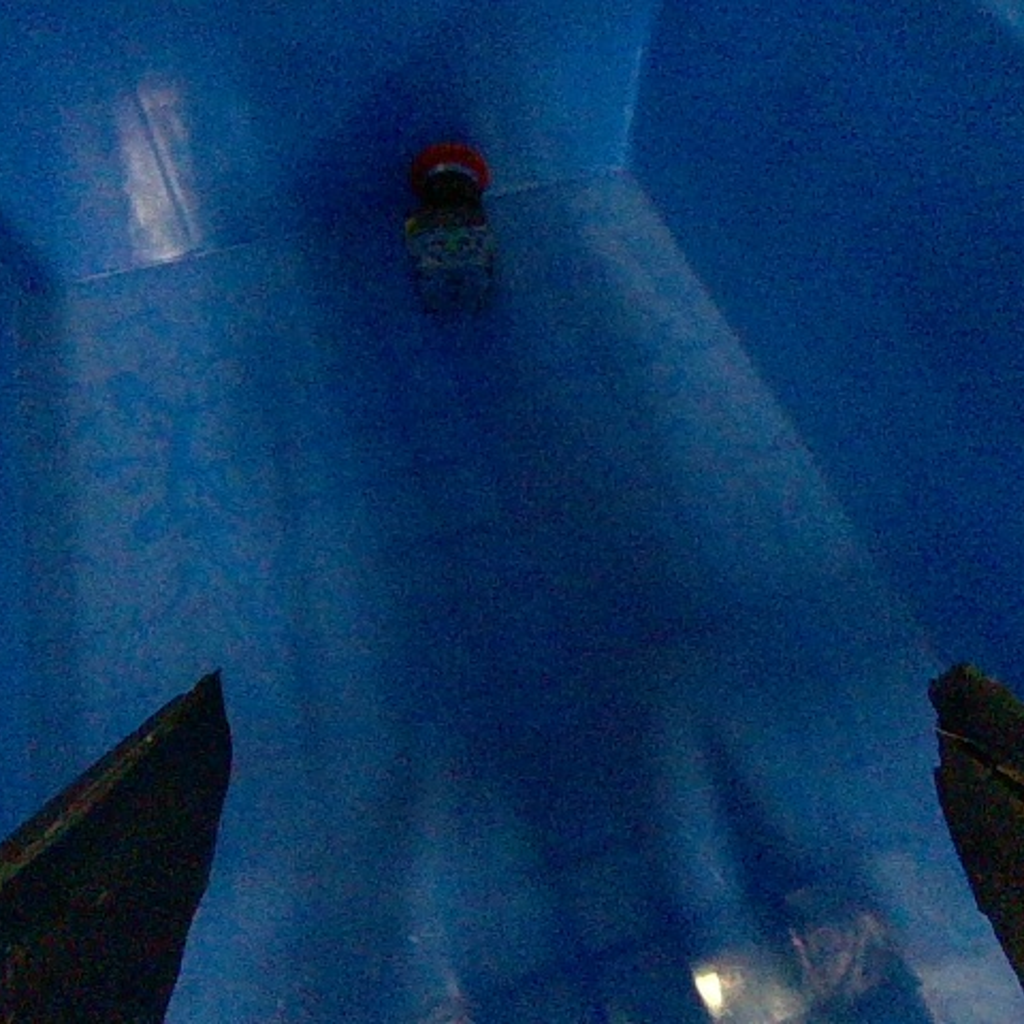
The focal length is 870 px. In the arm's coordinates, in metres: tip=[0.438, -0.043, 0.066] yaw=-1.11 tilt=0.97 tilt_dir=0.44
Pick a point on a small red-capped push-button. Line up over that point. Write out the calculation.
Small red-capped push-button: at (449, 197)
Where the gripper would land: (519, 860)
Error right in the picture ≈ -0.024 m
Error up in the picture ≈ 0.296 m
Picture right, in the arm's axes = (cos(yaw), sin(yaw)) = (cos(-1.11), sin(-1.11)) = (0.445, -0.896)
Picture up, in the arm's axes = (-sin(yaw), cos(yaw)) = (0.896, 0.445)
Move = error right · picture right + error up · picture up = -0.024 · (0.445, -0.896) + 0.296 · (0.896, 0.445) = (0.255, 0.153) m
Target = tip + move = (0.438, -0.043) + (0.255, 0.153) = (0.693, 0.110) m
Length of the move = √(0.255² + 0.153²) = 0.297 m
Lined up before the move (within 0.02 m)? 0.297 ≥ 0.02, so no
